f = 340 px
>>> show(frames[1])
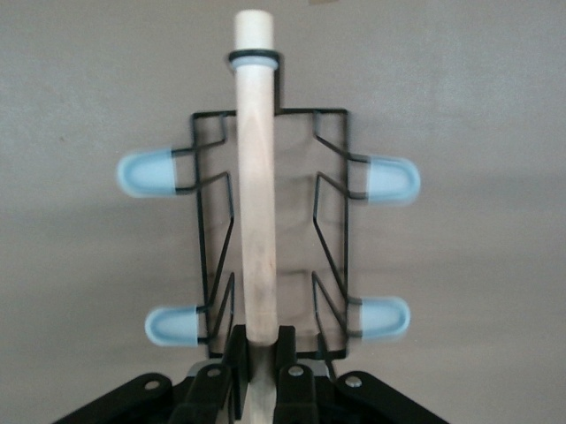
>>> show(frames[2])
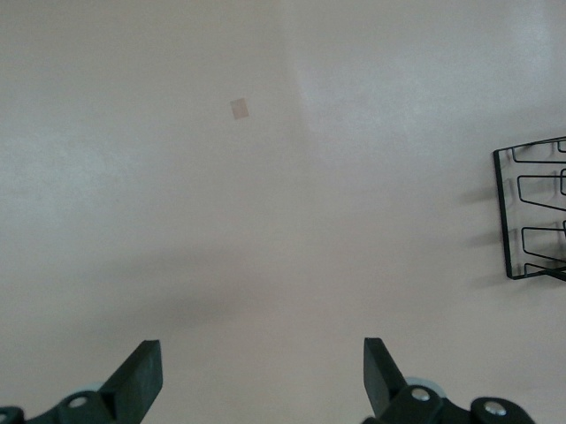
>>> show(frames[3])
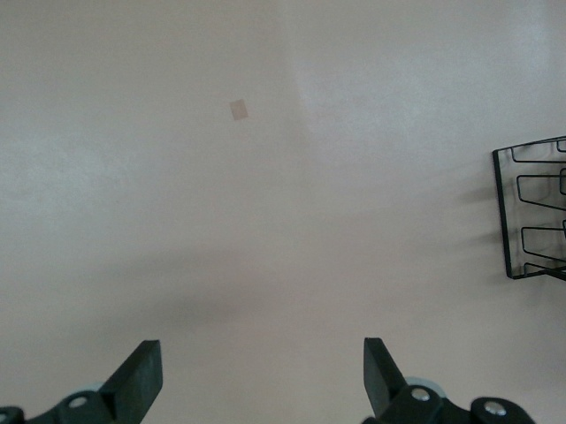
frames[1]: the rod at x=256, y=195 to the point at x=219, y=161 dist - 7.0 in.
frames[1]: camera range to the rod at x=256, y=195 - 5.0 in.
